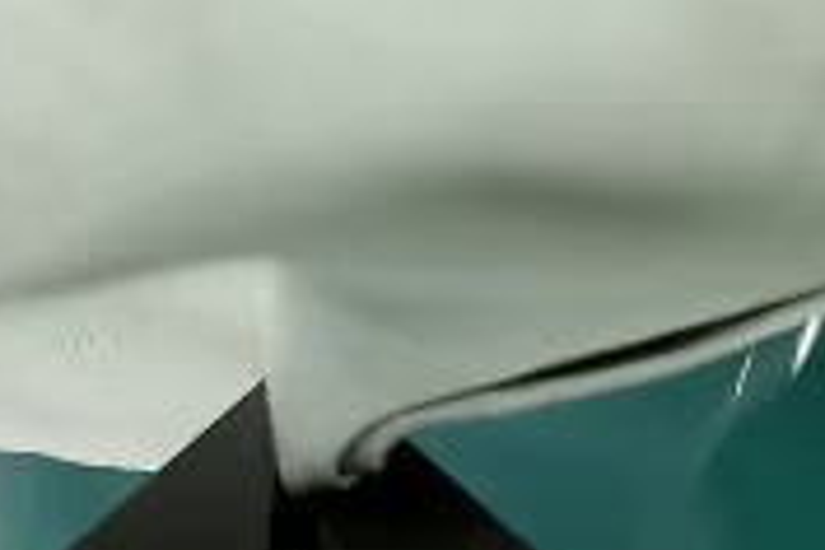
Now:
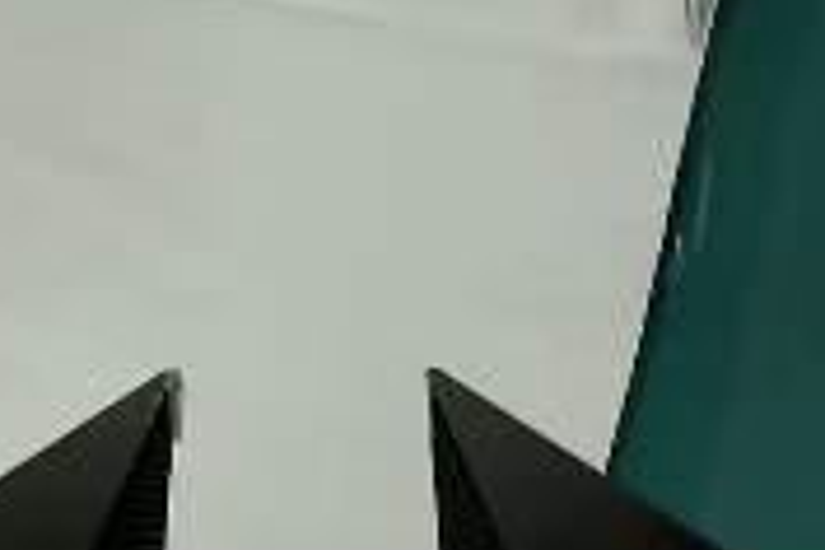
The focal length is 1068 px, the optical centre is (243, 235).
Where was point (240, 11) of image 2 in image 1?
out of view
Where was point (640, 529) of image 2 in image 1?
on the gripper
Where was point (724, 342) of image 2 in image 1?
out of view
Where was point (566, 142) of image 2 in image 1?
out of view
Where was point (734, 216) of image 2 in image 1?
out of view
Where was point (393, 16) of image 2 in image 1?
out of view
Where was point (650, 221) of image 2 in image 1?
out of view
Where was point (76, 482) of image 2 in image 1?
on the gripper
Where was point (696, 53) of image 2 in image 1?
out of view
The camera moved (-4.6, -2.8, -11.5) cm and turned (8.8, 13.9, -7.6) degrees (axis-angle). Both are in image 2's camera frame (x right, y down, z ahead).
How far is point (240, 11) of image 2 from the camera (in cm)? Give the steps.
Same point in image 1: out of view, so can't triangulate
Depth by eye ≈ 33.0 cm
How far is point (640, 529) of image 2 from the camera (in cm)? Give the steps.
Same point in image 1: it moves with the camera, so can't triangulate
Depth by eye ≈ 11.0 cm
